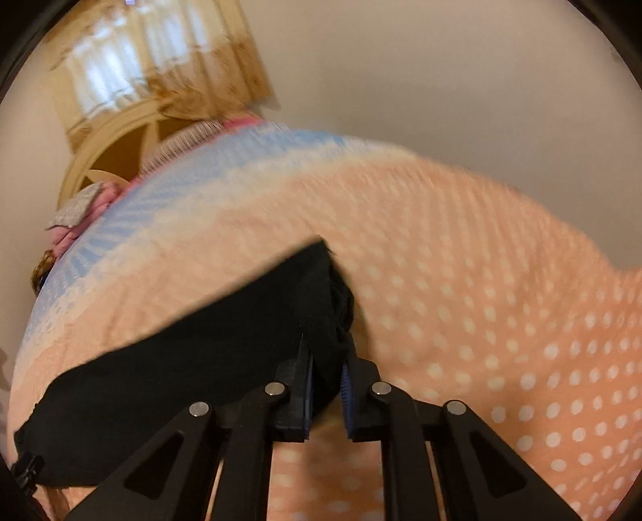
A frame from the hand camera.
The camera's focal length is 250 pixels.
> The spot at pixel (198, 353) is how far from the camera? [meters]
0.157
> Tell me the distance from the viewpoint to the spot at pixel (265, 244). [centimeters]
25.4
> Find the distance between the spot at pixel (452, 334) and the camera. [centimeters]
14.0
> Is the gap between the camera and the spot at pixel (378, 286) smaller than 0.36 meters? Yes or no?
yes
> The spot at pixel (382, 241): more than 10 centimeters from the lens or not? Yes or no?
yes
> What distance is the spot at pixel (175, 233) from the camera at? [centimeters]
36.6
